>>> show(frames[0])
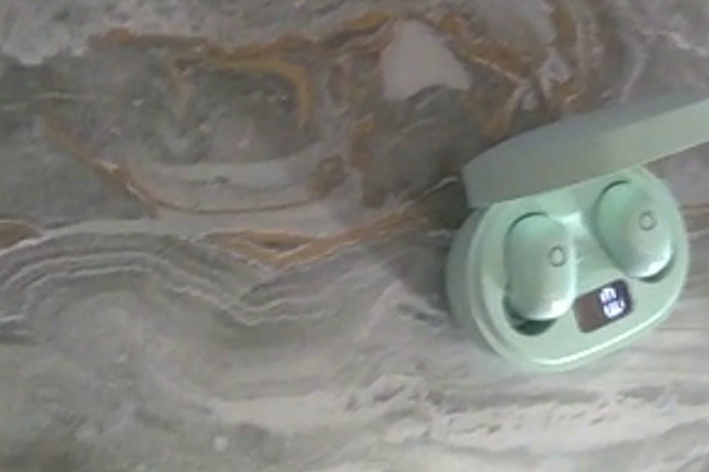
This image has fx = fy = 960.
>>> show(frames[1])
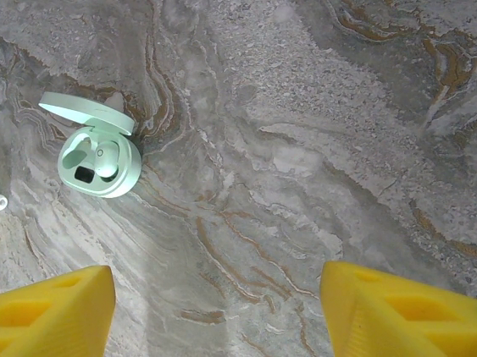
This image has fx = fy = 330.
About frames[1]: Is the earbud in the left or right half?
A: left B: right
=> A
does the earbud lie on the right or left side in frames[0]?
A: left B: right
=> B
